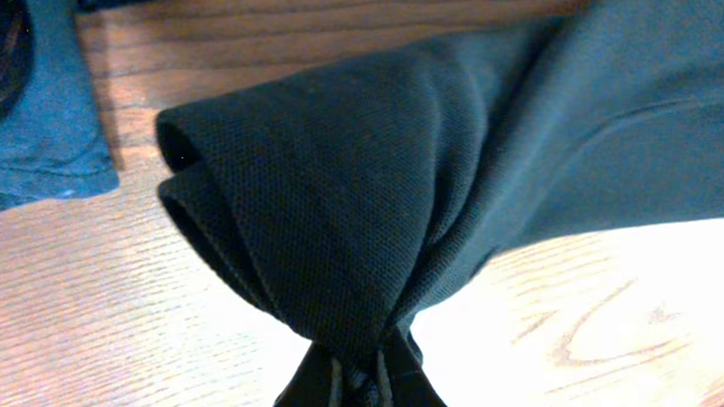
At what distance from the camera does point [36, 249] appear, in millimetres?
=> 181 mm
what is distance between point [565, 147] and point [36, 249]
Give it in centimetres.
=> 29.2 cm
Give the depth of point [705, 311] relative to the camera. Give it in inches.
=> 13.1 in
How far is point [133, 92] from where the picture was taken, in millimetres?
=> 177 mm
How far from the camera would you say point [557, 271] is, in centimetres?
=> 27.5 cm
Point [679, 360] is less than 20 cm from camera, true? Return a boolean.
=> False
